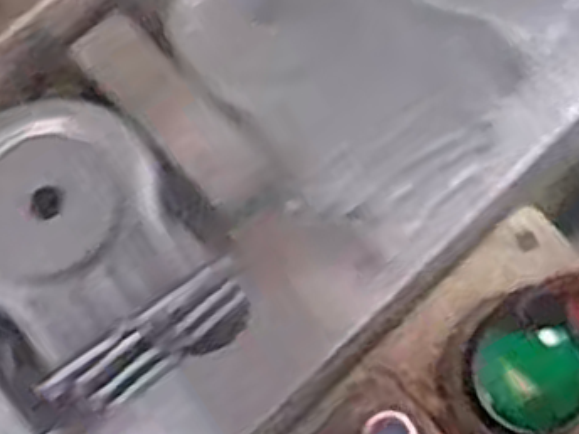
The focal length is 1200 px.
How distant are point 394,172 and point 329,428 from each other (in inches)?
6.30

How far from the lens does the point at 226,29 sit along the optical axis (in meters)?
0.57

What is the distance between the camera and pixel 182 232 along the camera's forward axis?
545 millimetres

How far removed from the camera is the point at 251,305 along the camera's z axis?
0.63 metres

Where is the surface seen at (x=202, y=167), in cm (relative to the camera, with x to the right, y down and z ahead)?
(-4.0, -2.3, 56.0)

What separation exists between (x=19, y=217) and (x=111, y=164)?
0.156 feet

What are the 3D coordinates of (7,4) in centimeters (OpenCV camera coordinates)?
(-12.4, -9.4, 54.0)

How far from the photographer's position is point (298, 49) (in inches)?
22.95

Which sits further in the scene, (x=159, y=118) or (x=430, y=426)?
(x=430, y=426)

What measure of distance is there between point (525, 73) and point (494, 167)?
2.15 inches

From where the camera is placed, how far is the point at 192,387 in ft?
1.99

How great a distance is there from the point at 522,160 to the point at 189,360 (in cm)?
20.1

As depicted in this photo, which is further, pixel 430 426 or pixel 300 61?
pixel 430 426

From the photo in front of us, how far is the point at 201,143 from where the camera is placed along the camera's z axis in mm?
561

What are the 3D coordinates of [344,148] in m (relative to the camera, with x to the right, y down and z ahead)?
(0.027, -0.033, 0.585)

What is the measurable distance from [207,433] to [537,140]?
0.750 feet

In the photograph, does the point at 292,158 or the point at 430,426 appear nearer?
the point at 292,158

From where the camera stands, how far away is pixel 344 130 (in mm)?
586

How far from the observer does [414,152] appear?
602 mm

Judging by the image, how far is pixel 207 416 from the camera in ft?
1.99

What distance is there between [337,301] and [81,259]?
0.513 feet
